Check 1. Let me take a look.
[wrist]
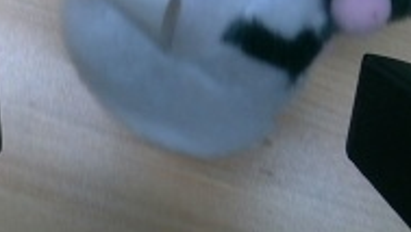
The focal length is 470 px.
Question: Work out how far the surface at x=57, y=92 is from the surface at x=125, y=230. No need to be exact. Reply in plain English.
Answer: Approximately 5 centimetres.

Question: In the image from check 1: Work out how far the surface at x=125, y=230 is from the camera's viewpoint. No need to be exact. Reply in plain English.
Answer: I'd estimate 15 centimetres.

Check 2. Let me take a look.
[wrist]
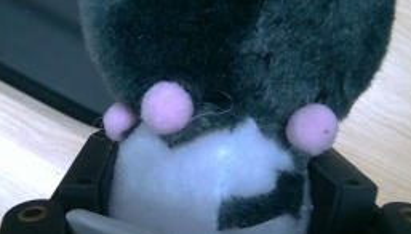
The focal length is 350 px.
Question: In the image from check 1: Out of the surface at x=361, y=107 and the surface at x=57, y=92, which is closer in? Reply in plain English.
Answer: It looks like the surface at x=361, y=107 is nearer.

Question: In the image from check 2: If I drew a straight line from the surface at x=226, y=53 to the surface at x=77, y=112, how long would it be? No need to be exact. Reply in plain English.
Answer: They're about 24 centimetres apart.

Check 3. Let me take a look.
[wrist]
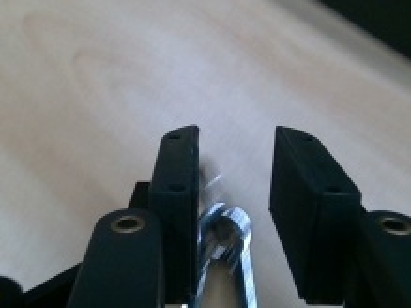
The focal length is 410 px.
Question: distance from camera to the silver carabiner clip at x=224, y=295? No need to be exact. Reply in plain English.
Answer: It's roughly 13 centimetres from the lens.

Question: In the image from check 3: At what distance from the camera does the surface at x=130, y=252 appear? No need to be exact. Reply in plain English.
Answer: Depth: 6 centimetres.

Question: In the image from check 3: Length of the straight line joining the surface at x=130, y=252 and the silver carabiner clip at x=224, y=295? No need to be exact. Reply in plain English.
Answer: 7 centimetres or so.

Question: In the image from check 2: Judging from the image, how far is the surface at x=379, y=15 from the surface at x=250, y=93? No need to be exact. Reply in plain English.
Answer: 3 centimetres

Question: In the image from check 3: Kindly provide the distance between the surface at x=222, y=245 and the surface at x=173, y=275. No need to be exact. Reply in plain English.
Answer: Approximately 5 centimetres.

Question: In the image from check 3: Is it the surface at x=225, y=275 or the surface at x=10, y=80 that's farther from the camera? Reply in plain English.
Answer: the surface at x=10, y=80

